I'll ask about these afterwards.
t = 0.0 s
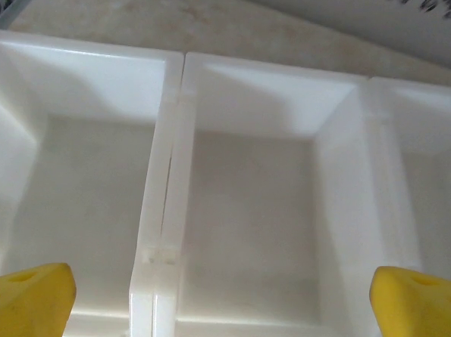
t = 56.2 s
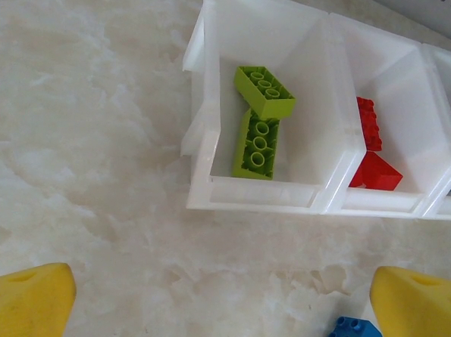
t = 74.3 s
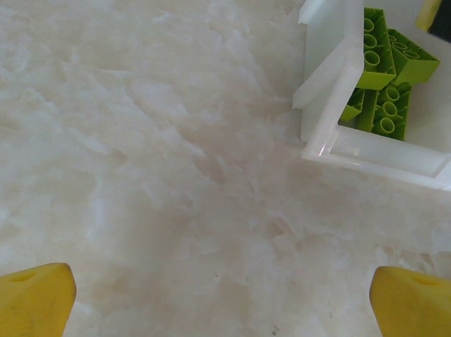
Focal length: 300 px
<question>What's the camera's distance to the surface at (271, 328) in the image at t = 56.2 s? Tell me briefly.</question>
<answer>Roughly 24.2 cm from the viewpoint.</answer>
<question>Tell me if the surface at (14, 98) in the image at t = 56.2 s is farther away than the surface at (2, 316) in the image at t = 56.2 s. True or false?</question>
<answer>True</answer>
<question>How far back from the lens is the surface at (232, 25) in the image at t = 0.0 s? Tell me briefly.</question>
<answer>Estimated at 31.2 cm.</answer>
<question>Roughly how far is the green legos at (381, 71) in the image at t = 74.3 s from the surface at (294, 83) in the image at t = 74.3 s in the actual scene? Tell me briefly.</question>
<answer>My estimate is 6.6 cm.</answer>
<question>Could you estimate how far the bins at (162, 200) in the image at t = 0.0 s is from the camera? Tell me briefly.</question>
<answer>Roughly 15.0 cm.</answer>
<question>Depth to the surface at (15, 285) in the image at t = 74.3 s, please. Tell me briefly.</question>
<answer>That's 7.4 cm.</answer>
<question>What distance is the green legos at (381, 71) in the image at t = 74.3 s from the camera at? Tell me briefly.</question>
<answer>Maybe 22.7 cm.</answer>
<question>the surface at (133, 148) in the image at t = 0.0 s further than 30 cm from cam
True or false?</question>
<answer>False</answer>
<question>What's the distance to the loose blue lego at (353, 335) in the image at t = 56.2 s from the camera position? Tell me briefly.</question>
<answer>23.8 cm or so.</answer>
